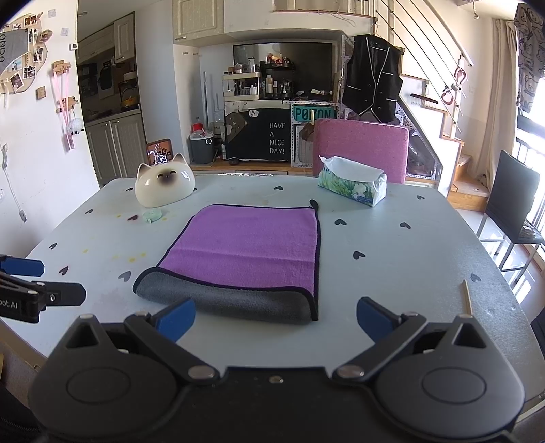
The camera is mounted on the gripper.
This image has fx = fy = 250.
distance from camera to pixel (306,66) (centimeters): 201
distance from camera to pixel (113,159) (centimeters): 234
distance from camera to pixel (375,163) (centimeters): 180
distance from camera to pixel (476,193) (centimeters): 198
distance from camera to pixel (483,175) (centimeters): 214
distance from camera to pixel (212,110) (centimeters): 235
